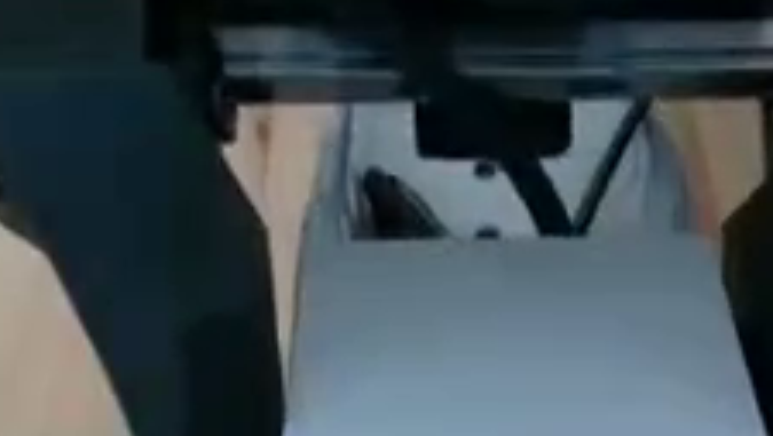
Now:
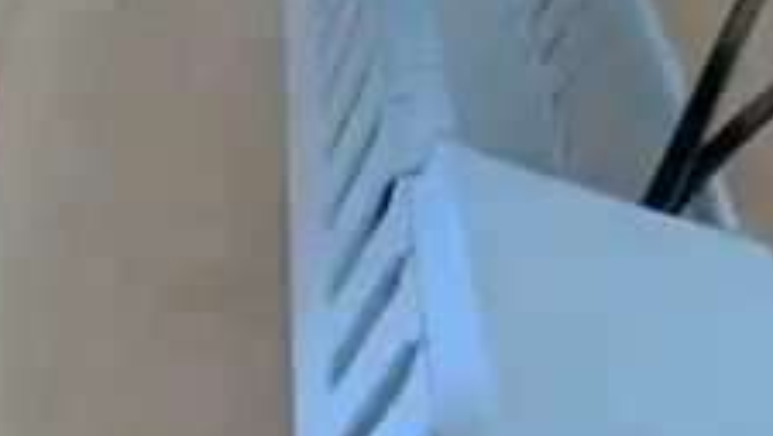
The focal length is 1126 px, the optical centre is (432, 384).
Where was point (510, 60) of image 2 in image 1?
out of view
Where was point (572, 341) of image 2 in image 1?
out of view
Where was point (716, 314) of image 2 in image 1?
out of view
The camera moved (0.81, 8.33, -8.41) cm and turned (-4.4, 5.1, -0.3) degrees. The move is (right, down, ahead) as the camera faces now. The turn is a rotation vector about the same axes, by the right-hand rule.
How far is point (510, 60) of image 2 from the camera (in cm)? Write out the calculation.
In image 1: out of view, so can't triangulate
Depth: about 23.4 cm
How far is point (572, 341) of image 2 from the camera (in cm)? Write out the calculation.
In image 1: out of view, so can't triangulate
Depth: about 11.6 cm
